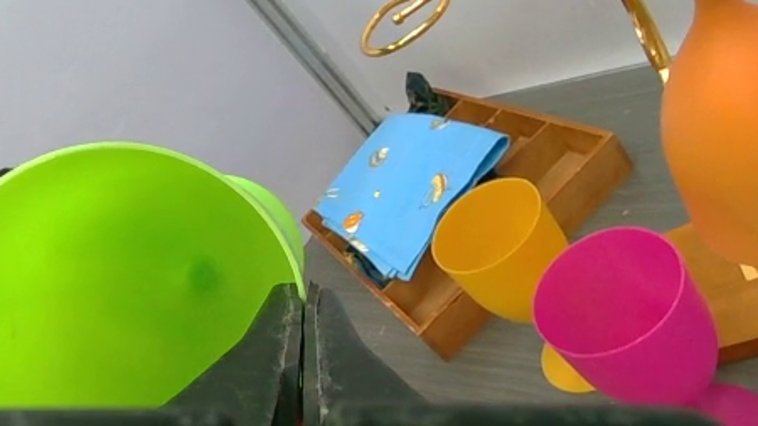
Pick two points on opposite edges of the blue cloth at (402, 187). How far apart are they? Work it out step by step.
Real span ≈ 17.4 cm
Opposite edges: (357, 248), (452, 122)
Span in the image = √((452 − 357)² + (248 − 122)²) = 158 px
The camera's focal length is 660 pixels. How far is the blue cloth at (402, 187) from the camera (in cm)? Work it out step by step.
Distance from the camera = focal length × real span / span in the image = 660 × 17.4 / 158 = 72.7 cm
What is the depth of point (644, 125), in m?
0.655
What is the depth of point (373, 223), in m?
0.735
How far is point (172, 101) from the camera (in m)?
0.901
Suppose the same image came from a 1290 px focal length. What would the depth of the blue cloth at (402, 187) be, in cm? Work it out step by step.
Distance from the camera = focal length × real span / span in the image = 1290 × 17.4 / 158 = 142.1 cm
